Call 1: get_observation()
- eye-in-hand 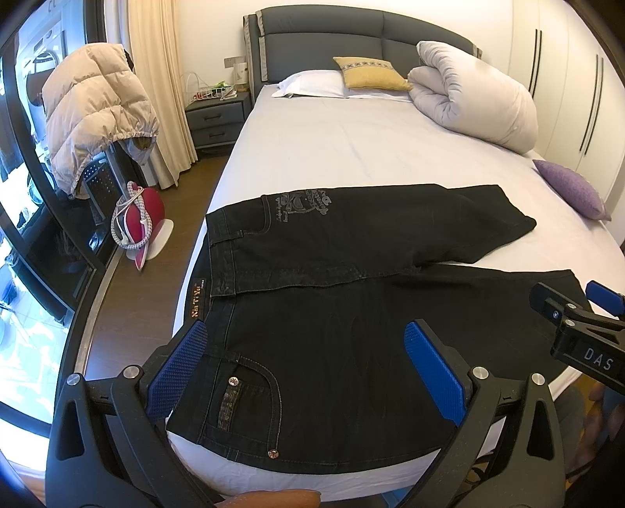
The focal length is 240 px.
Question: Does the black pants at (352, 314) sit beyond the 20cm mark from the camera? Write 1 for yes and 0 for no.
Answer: 1

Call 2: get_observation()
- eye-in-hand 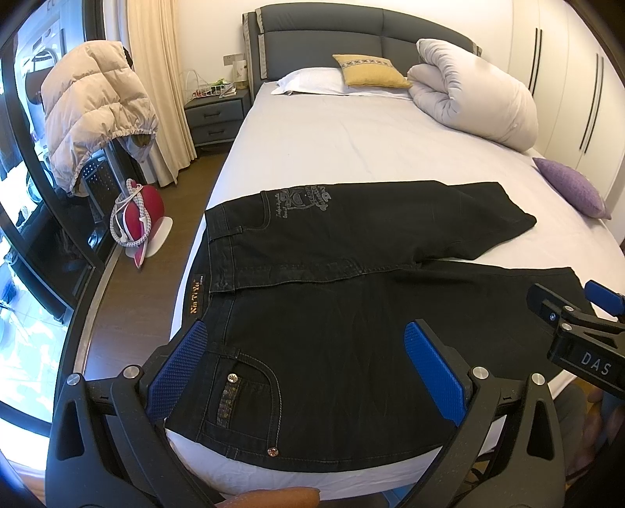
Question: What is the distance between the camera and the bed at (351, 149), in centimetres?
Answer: 61.9

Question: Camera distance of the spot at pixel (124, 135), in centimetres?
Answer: 72.2

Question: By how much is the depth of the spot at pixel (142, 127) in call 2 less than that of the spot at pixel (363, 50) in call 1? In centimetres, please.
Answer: 61.0

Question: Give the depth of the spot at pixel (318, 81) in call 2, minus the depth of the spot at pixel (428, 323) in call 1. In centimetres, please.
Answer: 99.8

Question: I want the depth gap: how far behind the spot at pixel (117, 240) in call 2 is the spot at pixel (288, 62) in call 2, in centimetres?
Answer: 36.0

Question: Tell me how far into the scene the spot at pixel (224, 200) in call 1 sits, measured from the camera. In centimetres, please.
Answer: 49.7

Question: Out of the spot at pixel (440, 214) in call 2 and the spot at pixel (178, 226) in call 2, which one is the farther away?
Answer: spot at pixel (178, 226) in call 2

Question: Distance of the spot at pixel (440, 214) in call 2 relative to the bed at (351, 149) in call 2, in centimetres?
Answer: 33.9

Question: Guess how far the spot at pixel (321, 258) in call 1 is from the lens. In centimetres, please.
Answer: 33.2

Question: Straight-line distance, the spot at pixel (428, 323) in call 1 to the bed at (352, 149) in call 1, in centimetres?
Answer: 55.4

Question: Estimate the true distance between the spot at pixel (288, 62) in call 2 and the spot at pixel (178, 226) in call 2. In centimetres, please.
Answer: 149.6

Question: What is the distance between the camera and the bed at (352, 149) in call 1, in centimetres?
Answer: 64.6

